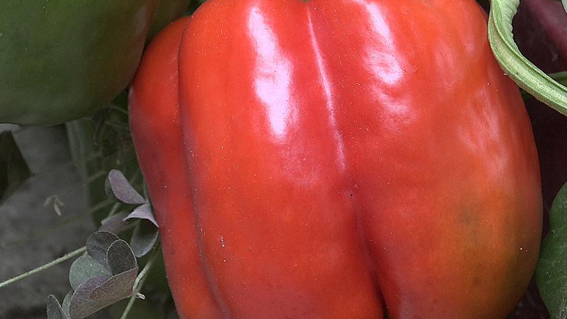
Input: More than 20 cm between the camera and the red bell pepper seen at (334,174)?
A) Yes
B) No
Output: A
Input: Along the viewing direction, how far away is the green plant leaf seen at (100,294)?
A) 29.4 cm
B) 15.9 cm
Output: A
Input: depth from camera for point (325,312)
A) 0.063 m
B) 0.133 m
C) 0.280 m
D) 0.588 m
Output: C
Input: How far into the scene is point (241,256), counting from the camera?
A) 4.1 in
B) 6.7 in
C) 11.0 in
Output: C
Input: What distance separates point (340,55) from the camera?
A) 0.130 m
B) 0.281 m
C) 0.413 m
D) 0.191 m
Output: B
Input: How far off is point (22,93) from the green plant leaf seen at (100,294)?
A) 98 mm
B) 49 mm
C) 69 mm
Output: B
